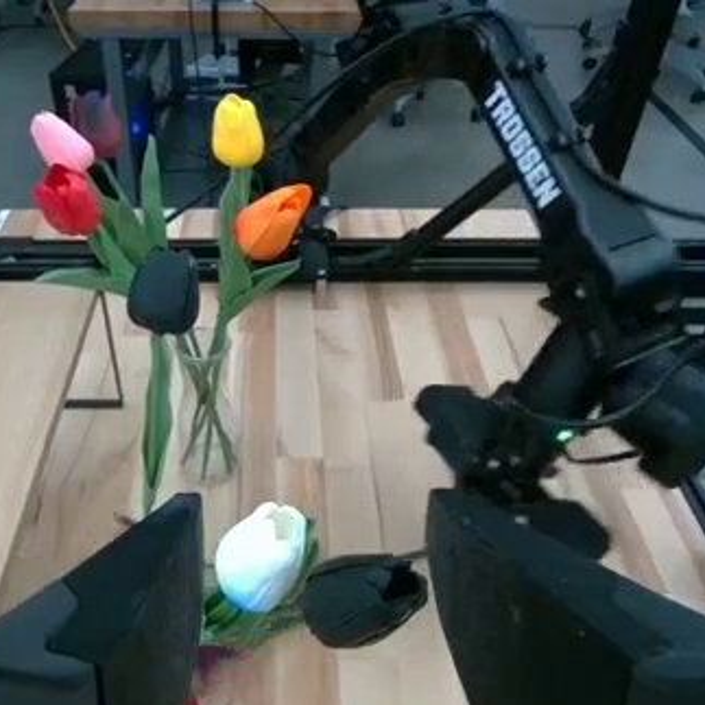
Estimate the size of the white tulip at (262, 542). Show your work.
Physical size ≈ 4.5 cm
Edges: (244, 610), (274, 503)
Apparent size = sqrt((274 - 244)^2 + (610 - 503)^2) = 111 px
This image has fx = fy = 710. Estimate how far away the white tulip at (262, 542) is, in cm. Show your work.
Distance from the camera = focal length * physical size / apparent size = 710 * 4.5 / 111 = 28.8 cm
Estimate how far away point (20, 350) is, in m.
0.561
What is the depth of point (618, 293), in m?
0.449
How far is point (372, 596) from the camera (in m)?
0.235
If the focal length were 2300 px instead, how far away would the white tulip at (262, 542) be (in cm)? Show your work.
Distance from the camera = focal length * physical size / apparent size = 2300 * 4.5 / 111 = 93.2 cm
